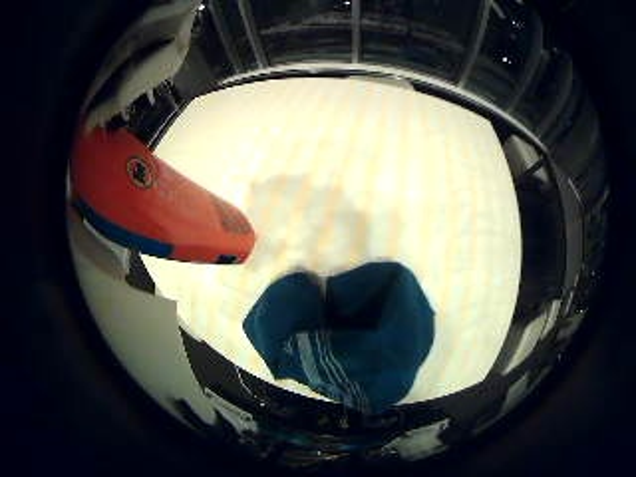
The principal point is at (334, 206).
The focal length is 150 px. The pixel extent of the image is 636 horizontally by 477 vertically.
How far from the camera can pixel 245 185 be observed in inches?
13.00

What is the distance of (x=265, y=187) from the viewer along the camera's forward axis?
1.063ft

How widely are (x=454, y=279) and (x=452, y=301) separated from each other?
0.151 feet

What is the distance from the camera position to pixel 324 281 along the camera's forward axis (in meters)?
0.240

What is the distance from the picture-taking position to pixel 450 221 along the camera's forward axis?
0.275 m

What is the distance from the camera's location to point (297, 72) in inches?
51.36

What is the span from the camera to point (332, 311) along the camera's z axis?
18.5 cm

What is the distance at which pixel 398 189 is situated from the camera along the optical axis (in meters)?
0.306

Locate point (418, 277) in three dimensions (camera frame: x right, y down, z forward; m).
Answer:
(0.151, 0.152, 0.238)

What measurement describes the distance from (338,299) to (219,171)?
43.0cm

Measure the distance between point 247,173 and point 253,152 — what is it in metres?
0.071

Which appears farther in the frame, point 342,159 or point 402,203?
point 342,159

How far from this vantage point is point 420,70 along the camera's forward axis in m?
1.283

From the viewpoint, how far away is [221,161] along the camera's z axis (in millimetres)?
372

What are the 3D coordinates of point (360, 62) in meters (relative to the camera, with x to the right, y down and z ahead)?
(0.259, -1.437, 1.287)

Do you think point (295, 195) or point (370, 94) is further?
point (370, 94)

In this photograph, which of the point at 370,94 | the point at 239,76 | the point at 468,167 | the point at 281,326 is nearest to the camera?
the point at 281,326

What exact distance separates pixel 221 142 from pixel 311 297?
523 mm

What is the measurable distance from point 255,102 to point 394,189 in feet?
1.956

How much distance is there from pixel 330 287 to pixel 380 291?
7.7 centimetres

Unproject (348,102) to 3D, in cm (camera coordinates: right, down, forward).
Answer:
(3.9, -29.9, 43.9)

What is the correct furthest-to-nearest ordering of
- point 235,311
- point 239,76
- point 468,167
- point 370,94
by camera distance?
point 239,76 > point 370,94 > point 468,167 > point 235,311

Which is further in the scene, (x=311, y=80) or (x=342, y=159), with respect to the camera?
(x=311, y=80)
